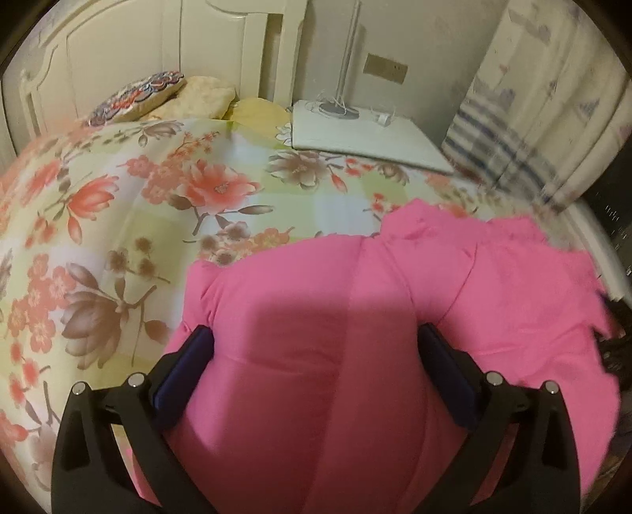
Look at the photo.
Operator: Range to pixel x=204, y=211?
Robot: Approximately 20.2 cm.
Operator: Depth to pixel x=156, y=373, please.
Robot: Approximately 6.7 cm.
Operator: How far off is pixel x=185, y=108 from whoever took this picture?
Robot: Approximately 50.2 cm.
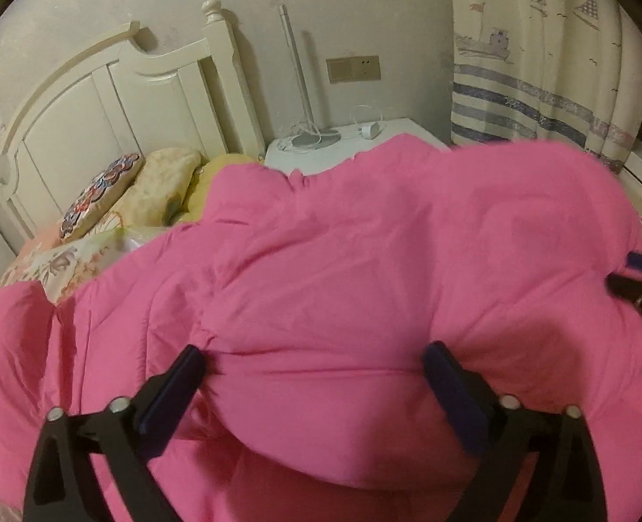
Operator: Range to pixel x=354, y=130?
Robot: Approximately 78.7 cm.
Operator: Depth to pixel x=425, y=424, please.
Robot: Approximately 8.0 cm.
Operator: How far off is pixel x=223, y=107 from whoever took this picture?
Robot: Approximately 73.7 cm.
